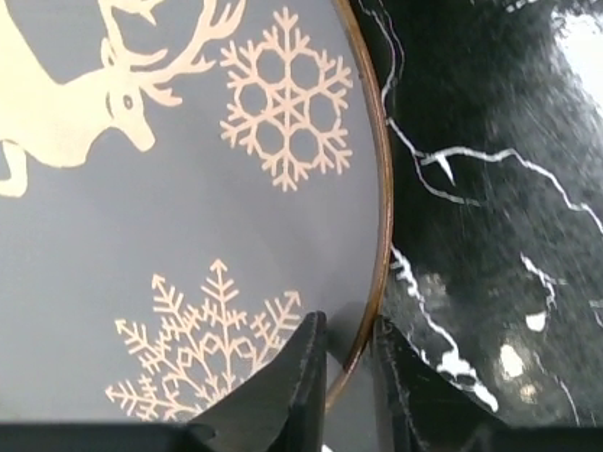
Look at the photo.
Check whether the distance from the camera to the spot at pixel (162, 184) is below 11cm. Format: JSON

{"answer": false}

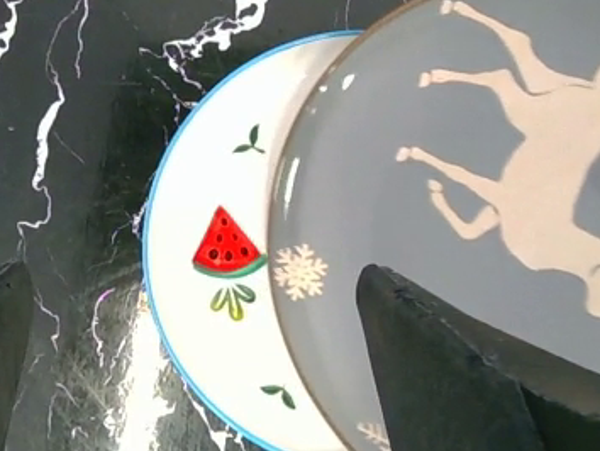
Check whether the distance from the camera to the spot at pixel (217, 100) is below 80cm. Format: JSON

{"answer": true}

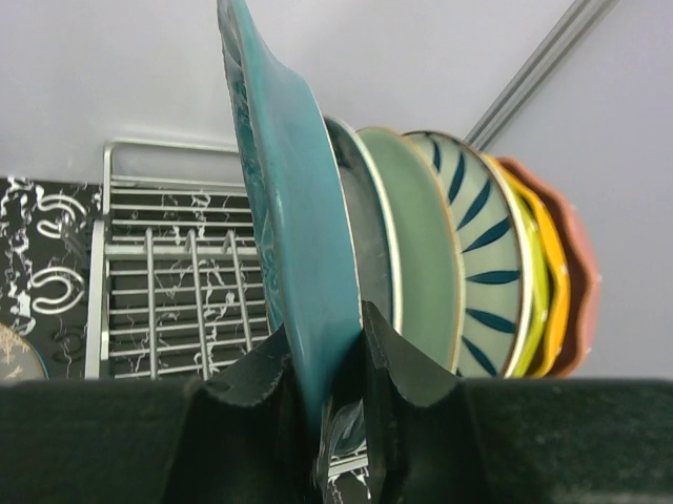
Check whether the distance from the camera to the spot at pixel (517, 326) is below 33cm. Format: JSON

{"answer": true}

